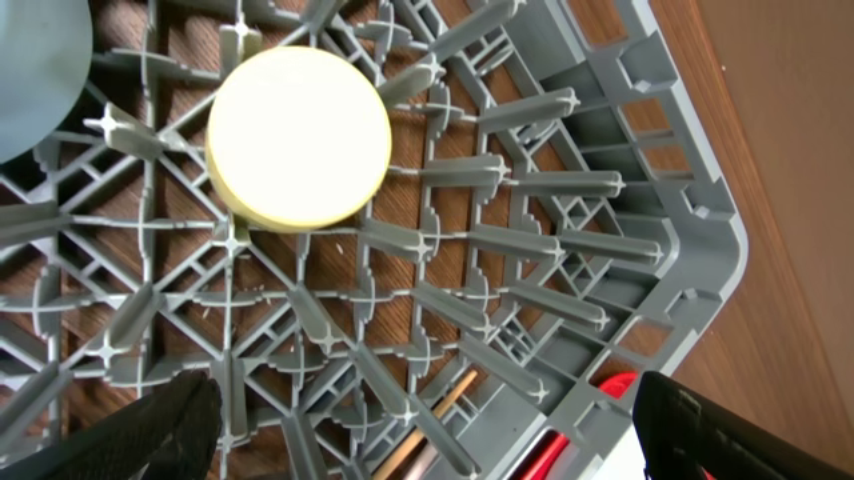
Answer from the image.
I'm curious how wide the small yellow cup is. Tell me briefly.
Roughly 5.6 cm.
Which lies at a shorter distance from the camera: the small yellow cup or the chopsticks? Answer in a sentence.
I'd say the small yellow cup.
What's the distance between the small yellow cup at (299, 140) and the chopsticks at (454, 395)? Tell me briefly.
roughly 21.3 cm
